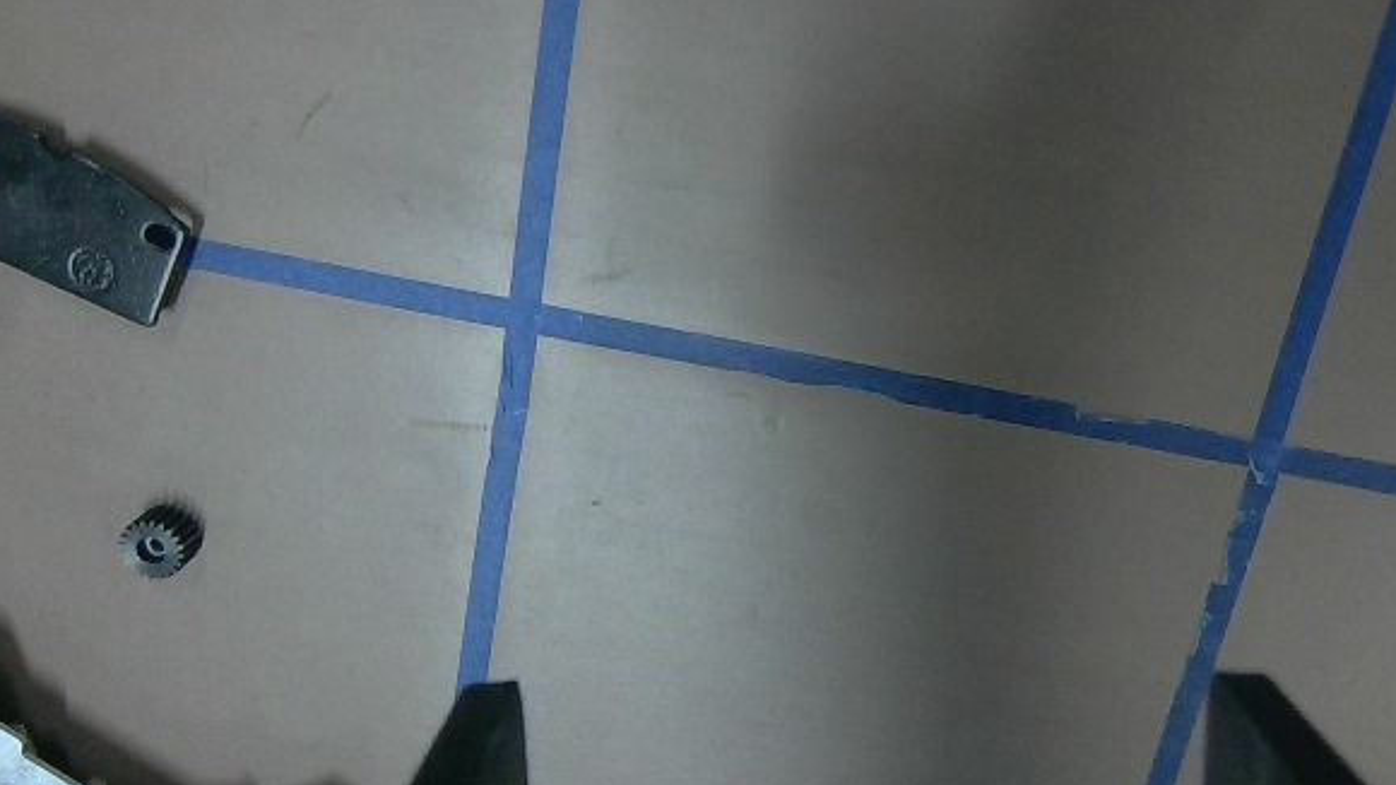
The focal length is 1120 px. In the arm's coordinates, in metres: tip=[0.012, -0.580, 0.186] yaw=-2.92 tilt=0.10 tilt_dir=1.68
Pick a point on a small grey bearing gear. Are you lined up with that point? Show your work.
Small grey bearing gear: pixel (164, 538)
Going straight down, the gripper lands at: (821, 351)
Offset right in the picture: about -0.214 m
Offset up in the picture: about -0.057 m
Picture right, in the arm's axes = (cos(yaw), sin(yaw)) = (cos(-2.92), sin(-2.92)) = (-0.976, -0.220)
Picture up, in the arm's axes = (-sin(yaw), cos(yaw)) = (0.220, -0.976)
Move = offset right * picture right + offset up * picture up = -0.214 * (-0.976, -0.220) + (-0.057) * (0.220, -0.976) = (0.196, 0.103) m
Goal = tip + move = (0.012, -0.580) + (0.196, 0.103) = (0.208, -0.477) m
Distance to move = sqrt(0.196^2 + 0.103^2) = 0.221 m
Lined up (within 0.02 m)? 0.221 >= 0.02, so no
